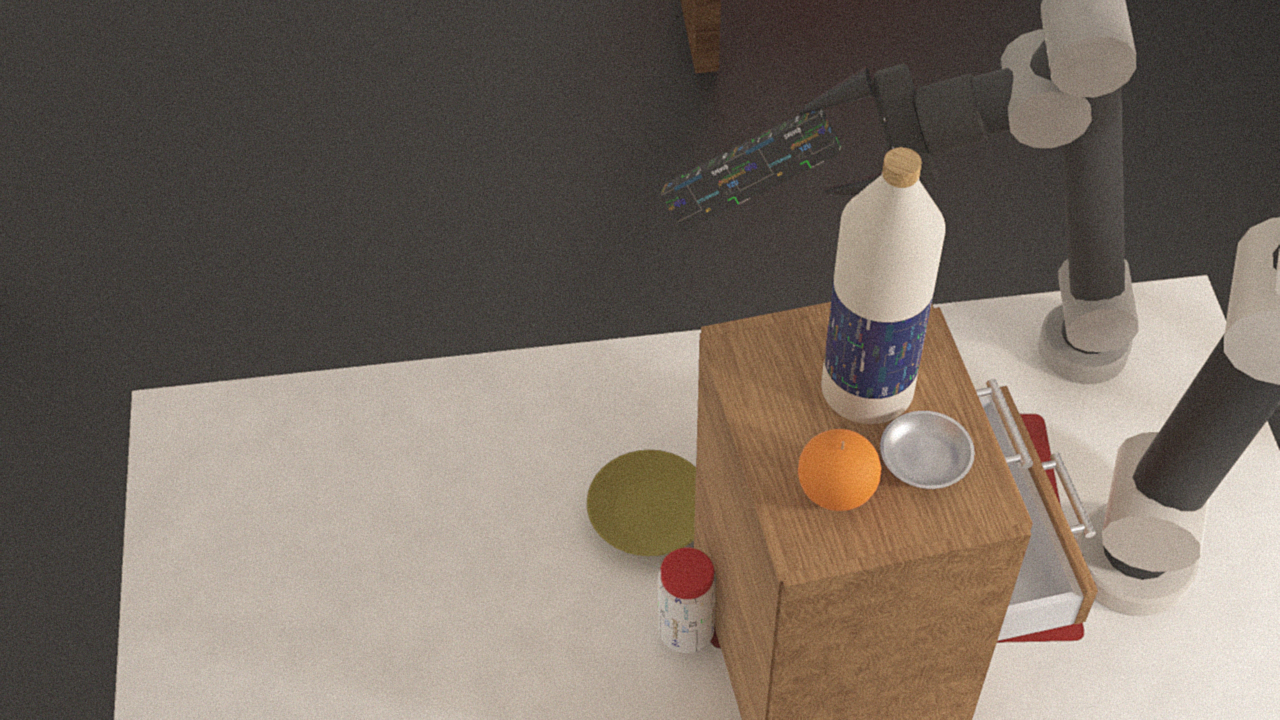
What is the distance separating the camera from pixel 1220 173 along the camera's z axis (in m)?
3.455

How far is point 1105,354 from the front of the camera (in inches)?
86.37

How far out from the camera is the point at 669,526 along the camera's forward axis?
82.22 inches

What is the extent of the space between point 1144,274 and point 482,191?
1266 mm

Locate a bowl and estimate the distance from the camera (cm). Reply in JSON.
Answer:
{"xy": [927, 449], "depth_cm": 163.9}

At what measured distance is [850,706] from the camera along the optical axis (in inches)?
70.58

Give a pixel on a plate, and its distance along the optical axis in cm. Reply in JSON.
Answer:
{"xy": [644, 502], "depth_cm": 210.9}

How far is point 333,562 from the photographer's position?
2069 millimetres

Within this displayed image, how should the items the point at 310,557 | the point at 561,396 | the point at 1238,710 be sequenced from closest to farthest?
the point at 1238,710 < the point at 310,557 < the point at 561,396

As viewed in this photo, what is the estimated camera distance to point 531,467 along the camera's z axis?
2145mm

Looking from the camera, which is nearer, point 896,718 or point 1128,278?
point 896,718

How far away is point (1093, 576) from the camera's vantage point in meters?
2.008

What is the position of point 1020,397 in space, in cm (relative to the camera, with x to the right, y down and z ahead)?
(47.2, 4.7, 219.9)

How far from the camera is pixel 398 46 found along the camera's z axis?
3.695m

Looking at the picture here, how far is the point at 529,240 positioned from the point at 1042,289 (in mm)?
965

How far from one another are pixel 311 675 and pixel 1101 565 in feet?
2.953

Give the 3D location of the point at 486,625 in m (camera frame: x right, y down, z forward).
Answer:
(-0.175, 0.302, 2.017)

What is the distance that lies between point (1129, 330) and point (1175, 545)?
12.96 inches

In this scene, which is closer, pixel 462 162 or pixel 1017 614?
pixel 1017 614
